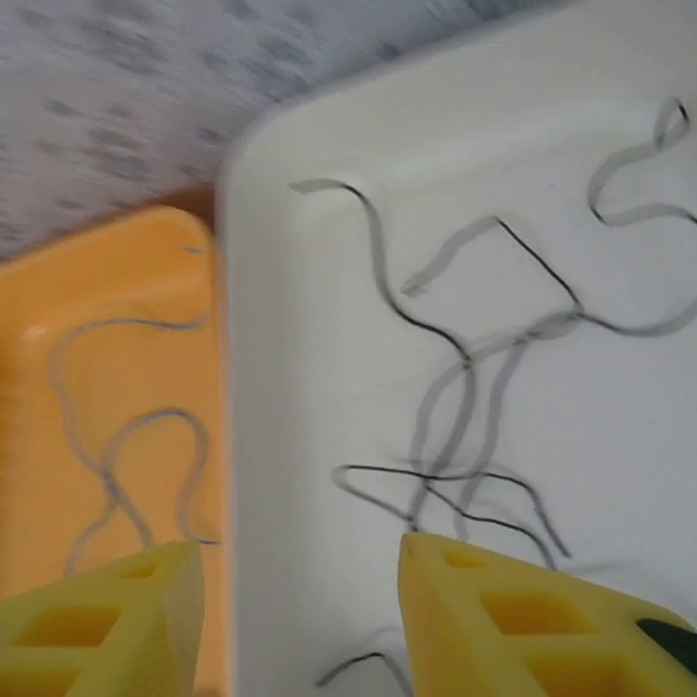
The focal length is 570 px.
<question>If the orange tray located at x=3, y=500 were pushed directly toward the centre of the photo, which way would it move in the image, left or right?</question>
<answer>right</answer>
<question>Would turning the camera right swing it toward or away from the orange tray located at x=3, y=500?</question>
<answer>away from</answer>
